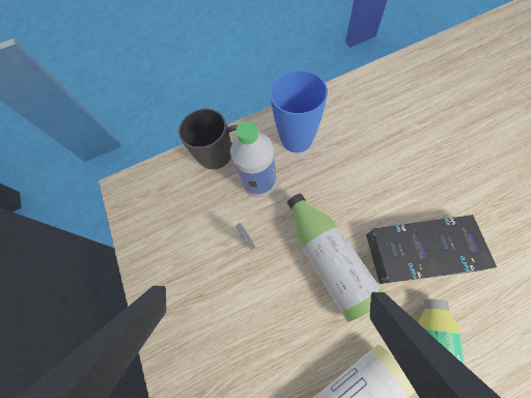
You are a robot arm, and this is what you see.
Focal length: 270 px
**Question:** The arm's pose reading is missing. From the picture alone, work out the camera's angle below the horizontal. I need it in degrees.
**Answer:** 67

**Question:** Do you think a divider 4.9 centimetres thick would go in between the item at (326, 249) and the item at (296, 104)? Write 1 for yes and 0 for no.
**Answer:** 1

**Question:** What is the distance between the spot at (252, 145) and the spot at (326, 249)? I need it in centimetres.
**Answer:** 18.4

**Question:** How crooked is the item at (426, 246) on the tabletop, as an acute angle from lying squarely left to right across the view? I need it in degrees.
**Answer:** 7

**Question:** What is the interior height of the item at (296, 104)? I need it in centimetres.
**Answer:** 12.5

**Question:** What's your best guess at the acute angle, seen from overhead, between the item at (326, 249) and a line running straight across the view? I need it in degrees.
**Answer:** 61

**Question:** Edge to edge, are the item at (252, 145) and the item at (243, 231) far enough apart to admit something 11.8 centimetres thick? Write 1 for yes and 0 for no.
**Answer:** 0

